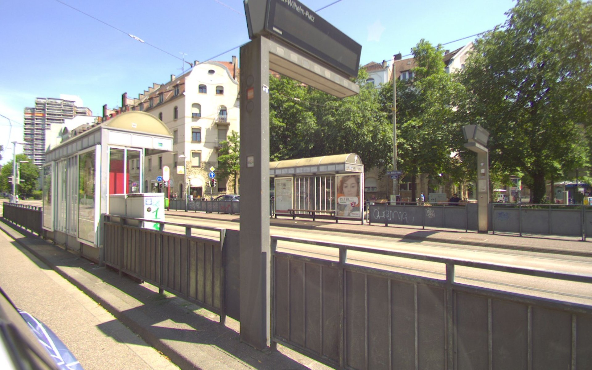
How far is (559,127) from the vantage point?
15921mm

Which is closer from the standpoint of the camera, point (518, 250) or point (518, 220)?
point (518, 250)

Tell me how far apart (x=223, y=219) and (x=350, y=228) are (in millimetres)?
7607

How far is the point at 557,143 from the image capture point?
675 inches

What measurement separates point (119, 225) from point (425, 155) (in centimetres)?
2265

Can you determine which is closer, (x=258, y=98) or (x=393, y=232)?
(x=258, y=98)

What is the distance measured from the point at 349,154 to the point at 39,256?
390 inches

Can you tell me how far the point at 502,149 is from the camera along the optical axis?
18.0 m

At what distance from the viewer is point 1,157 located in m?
64.2

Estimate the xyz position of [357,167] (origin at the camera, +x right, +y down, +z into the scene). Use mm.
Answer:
(2732, -658, 12640)

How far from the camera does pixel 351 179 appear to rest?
13129mm

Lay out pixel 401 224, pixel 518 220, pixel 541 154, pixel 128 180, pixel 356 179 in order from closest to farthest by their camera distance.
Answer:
pixel 128 180
pixel 518 220
pixel 401 224
pixel 356 179
pixel 541 154

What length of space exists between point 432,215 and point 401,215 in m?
1.09

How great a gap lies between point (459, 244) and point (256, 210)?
11.0 meters

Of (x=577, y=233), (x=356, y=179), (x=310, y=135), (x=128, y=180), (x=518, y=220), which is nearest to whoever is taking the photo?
(x=128, y=180)

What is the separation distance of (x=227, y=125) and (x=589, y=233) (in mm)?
41031

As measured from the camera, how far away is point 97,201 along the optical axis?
18.6 ft

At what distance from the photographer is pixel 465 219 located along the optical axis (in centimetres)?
1027

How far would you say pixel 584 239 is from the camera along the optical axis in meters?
8.31

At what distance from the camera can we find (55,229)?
8255mm

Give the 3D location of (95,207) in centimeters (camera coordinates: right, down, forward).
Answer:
(-360, 42, 564)

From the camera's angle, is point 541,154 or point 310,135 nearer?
point 541,154

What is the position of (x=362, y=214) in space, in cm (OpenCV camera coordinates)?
(294, 122, 1276)
